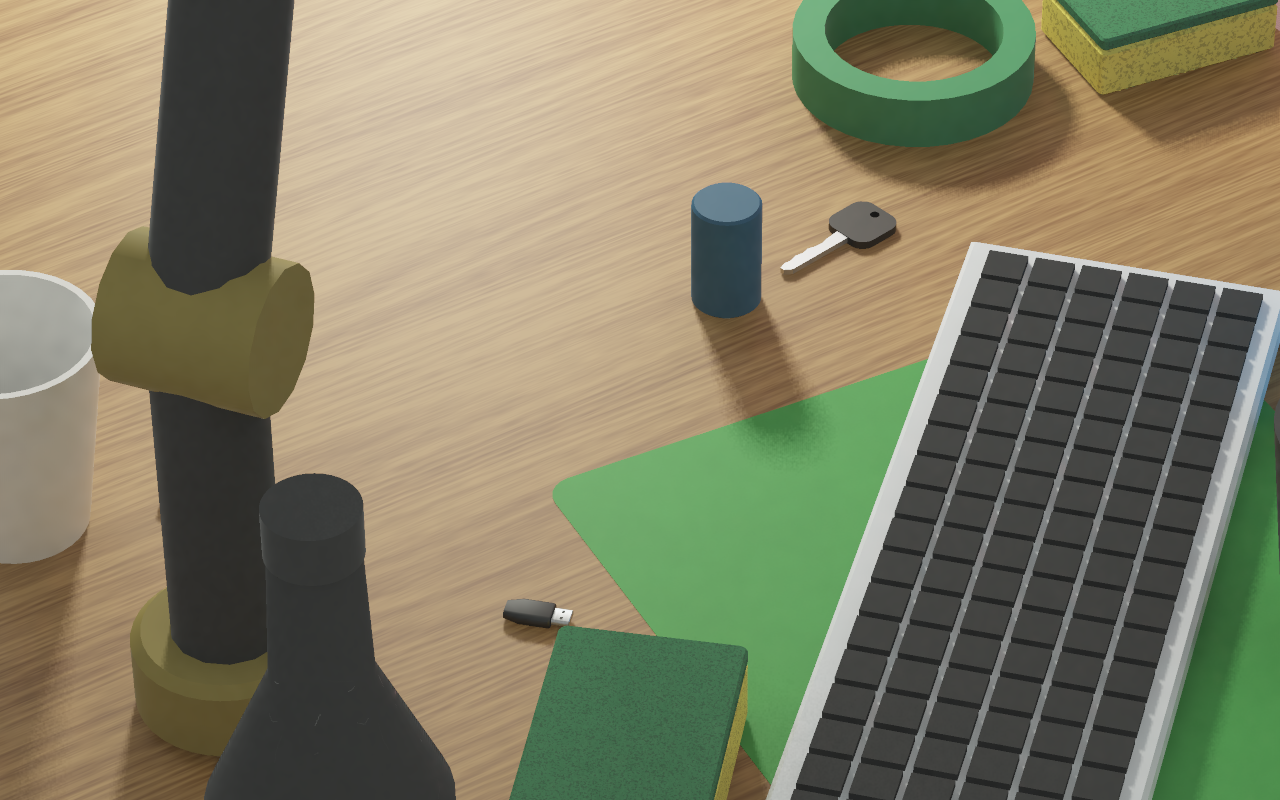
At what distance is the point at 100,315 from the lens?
1639mm

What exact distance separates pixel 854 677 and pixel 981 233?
0.294 meters

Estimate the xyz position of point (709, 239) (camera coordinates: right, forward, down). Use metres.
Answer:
(0.027, 1.914, -0.064)

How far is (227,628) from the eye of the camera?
5.638 ft

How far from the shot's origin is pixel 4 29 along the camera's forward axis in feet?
6.885

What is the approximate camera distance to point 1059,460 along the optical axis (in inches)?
72.54

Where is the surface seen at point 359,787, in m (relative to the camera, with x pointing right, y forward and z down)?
(-0.083, 1.424, 0.114)

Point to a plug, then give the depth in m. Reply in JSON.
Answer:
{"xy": [536, 613], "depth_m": 1.794}

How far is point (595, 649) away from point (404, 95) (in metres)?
0.398

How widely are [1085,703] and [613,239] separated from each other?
13.55 inches

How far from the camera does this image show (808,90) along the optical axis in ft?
6.701

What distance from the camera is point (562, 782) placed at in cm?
168.5

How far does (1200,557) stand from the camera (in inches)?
70.99

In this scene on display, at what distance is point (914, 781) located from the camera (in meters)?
1.706

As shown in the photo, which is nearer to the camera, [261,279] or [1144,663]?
[261,279]

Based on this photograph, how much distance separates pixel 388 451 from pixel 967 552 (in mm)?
235

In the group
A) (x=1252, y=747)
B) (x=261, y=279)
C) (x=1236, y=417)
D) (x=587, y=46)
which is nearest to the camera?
(x=261, y=279)

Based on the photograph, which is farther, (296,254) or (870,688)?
(296,254)

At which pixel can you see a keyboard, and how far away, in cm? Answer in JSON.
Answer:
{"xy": [1040, 539], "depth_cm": 181.2}
